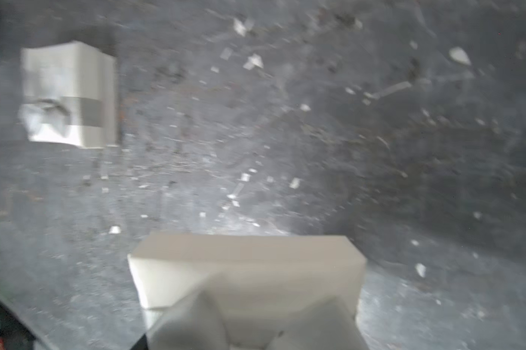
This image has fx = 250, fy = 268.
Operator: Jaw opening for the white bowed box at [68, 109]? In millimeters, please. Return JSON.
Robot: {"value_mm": 81}
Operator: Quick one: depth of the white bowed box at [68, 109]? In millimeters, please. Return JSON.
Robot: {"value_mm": 196}
